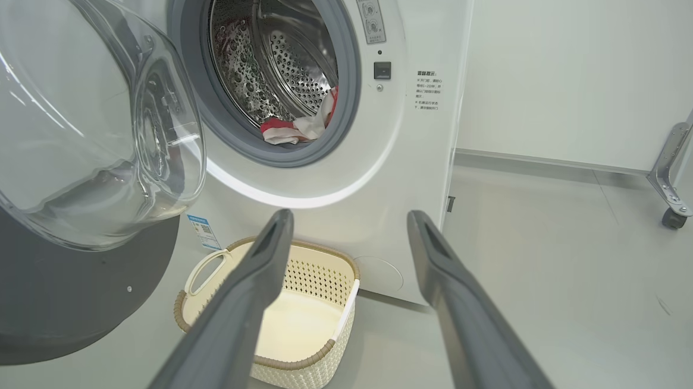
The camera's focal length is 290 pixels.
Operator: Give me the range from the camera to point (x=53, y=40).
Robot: It's 20.9cm away.
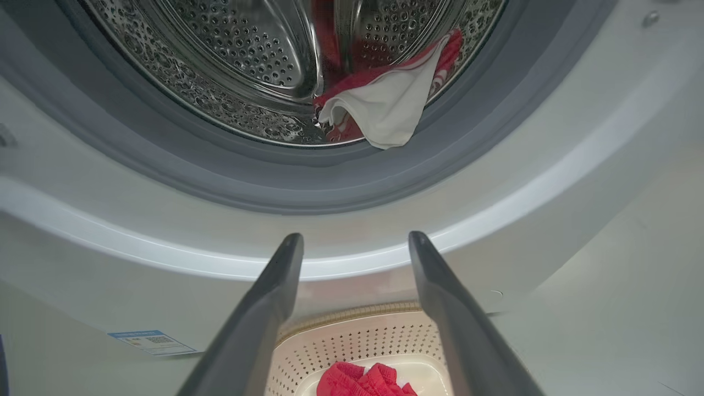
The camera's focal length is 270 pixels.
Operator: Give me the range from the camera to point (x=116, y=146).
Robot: It's 14.9cm away.
